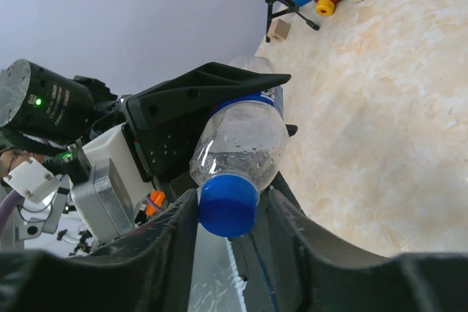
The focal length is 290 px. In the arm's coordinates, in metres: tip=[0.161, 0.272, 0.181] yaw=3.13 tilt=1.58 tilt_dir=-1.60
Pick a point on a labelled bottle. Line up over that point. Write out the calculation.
Labelled bottle: pixel (242, 137)
Going straight down, the gripper lands at: (423, 260)
Gap right in the picture ≈ 0.004 m
Gap up in the picture ≈ 0.040 m
Picture right, in the arm's axes = (cos(yaw), sin(yaw)) = (cos(3.13), sin(3.13)) = (-1.000, 0.012)
Picture up, in the arm's axes = (-sin(yaw), cos(yaw)) = (-0.012, -1.000)
Move = gap right · picture right + gap up · picture up = 0.004 · (-1.000, 0.012) + 0.040 · (-0.012, -1.000) = (-0.004, -0.040) m
Goal = tip + move = (0.161, 0.272) + (-0.004, -0.040) = (0.157, 0.232) m
Distance to move = √((-0.004)² + (-0.040)²) = 0.040 m
Lined up before moving (within 0.02 m)? 0.040 ≥ 0.02, so no
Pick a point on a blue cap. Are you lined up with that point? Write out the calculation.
Blue cap: pixel (228, 205)
Going straight down, the gripper lands at: (423, 260)
Gap right in the picture ≈ 0.004 m
Gap up in the picture ≈ -0.011 m (measured parallel to the ground, though from here the point appears above the landing spot)
Picture right, in the arm's axes = (cos(yaw), sin(yaw)) = (cos(3.13), sin(3.13)) = (-1.000, 0.012)
Picture up, in the arm's axes = (-sin(yaw), cos(yaw)) = (-0.012, -1.000)
Move = gap right · picture right + gap up · picture up = 0.004 · (-1.000, 0.012) + (-0.011) · (-0.012, -1.000) = (-0.004, 0.011) m
Goal = tip + move = (0.161, 0.272) + (-0.004, 0.011) = (0.157, 0.283) m
Distance to move = √((-0.004)² + 0.011²) = 0.012 m
Lined up (within 0.02 m)? 0.012 < 0.02, so yes
